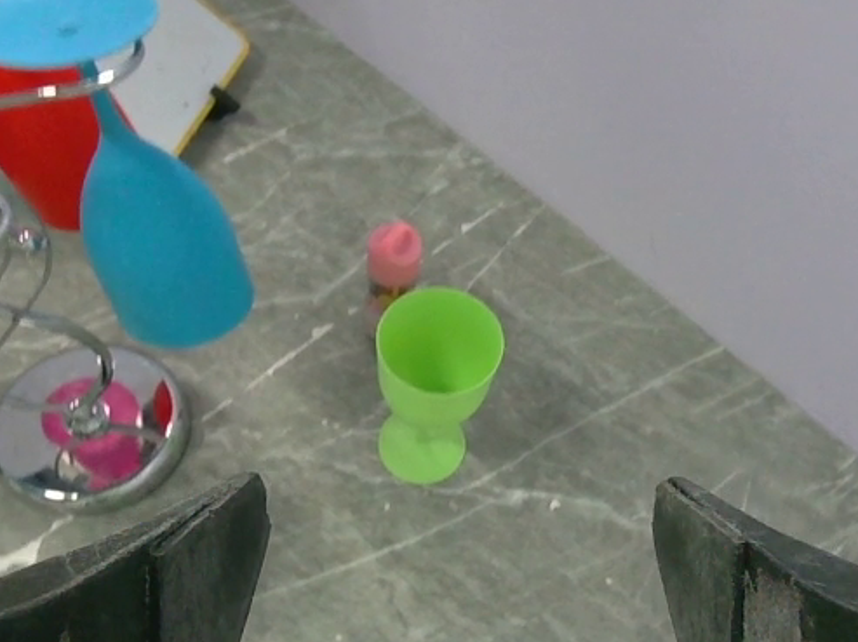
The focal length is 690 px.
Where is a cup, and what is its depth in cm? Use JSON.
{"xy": [441, 340], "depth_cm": 49.1}
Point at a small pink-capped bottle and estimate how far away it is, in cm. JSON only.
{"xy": [394, 244], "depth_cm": 52.0}
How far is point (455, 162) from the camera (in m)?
0.75
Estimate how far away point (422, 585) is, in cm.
53.5
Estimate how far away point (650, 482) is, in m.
0.61
